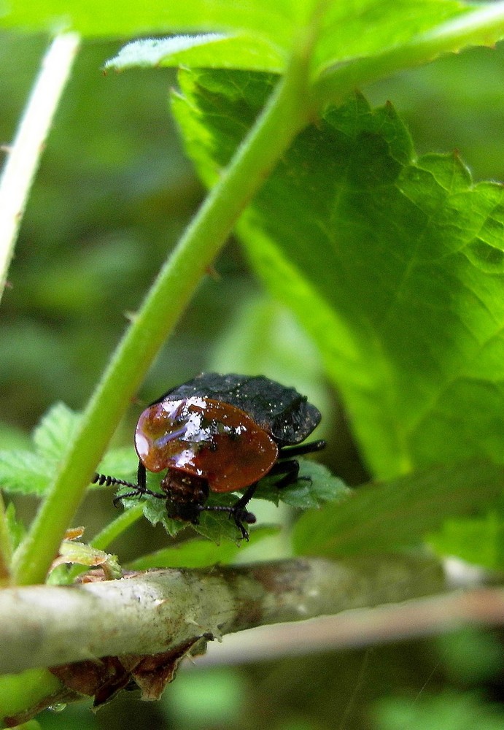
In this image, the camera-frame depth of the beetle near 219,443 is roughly 6.2cm.
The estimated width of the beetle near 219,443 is 1.0cm.
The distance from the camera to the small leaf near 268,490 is 5.9cm.
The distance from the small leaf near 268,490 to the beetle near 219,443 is 0.5cm.
